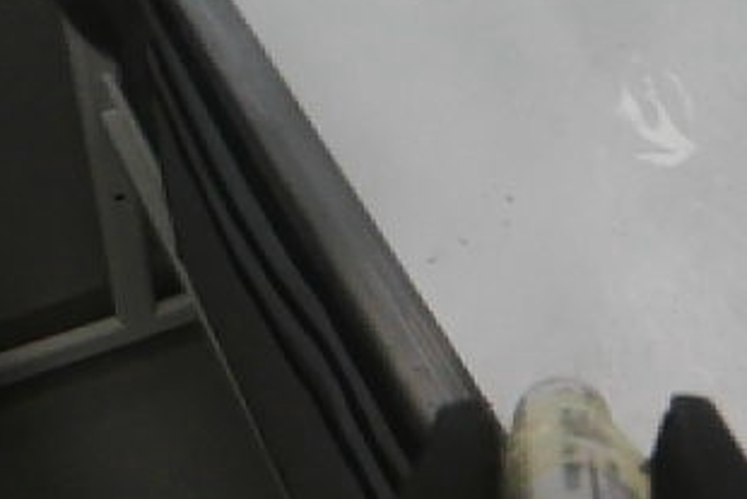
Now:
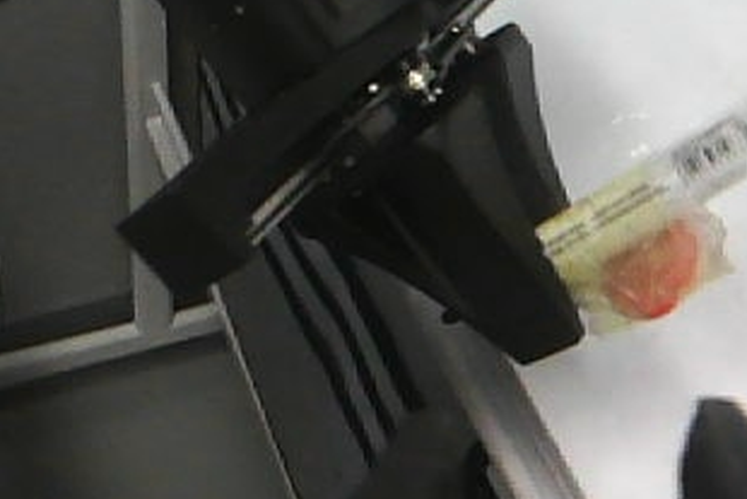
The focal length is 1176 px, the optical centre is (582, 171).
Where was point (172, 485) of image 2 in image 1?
[172, 479]
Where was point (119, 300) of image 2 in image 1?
[98, 294]
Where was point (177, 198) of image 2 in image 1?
moved
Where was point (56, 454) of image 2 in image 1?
[48, 456]
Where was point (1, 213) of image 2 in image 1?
out of view
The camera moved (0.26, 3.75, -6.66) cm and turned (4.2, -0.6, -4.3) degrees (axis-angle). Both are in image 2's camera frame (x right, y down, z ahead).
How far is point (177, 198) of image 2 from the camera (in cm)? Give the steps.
Same point in image 1: it moved, so can't triangulate
Depth: about 21.7 cm
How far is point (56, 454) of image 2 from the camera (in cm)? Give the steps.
Same point in image 1: (48, 456)
Lens distortion: small
With the camera's turn undone = (48, 456) rotated by (-4.2, 0.6, 4.3) degrees = (29, 506)
Shift in y = 506 - 454 = 52 px
Pixels from centre = 506 - 171 = 335 px
Depth = (focal length * move down - pixels from centre * move ahead) / shift = (1176 * 3.75 - 335 * (-6.66)) / 52 = (4410 - (-2231.1)) / 52 = 6641.1 / 52 = 127.7 cm
